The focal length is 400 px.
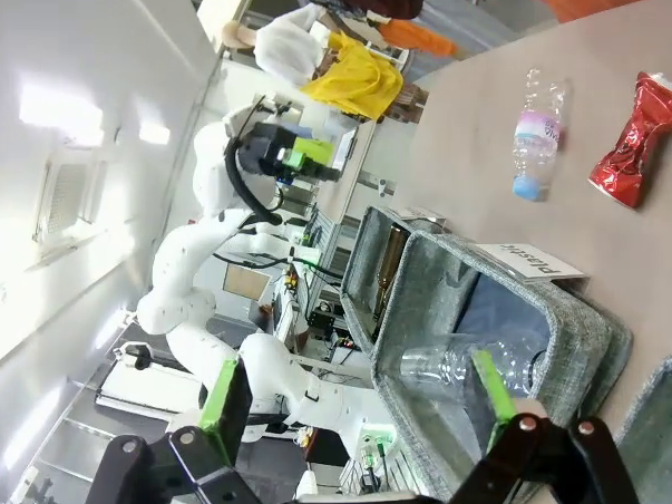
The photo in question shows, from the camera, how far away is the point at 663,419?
0.596 feet

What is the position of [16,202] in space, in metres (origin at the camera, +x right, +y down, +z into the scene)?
(-1.925, -0.308, 1.870)

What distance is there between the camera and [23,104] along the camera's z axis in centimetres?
165.0

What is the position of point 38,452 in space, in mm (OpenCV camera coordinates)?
(-2414, 1590, 2315)

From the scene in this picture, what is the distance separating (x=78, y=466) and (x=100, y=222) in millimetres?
2144

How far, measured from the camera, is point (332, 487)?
1063 millimetres

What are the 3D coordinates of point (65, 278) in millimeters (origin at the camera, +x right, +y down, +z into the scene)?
(-2218, 203, 2782)

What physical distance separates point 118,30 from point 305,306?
2415 mm

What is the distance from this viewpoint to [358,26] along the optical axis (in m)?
2.22

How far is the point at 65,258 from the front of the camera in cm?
270.6

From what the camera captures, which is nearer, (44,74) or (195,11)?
(44,74)

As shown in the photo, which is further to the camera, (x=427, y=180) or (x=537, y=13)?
(x=537, y=13)

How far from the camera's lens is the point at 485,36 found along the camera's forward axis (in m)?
1.68

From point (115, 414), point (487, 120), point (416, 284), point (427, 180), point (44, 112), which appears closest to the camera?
point (416, 284)

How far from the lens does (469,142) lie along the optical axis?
0.66m

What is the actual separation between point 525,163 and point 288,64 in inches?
76.65

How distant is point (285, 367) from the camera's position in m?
0.84

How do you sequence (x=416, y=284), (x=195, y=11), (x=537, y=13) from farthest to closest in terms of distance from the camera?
(x=195, y=11)
(x=537, y=13)
(x=416, y=284)

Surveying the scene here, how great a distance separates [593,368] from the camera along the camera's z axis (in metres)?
0.25

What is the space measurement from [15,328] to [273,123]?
2.60 m

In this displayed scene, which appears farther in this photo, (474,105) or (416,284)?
(474,105)

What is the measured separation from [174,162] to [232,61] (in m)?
1.62

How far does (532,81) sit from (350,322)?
0.52 meters
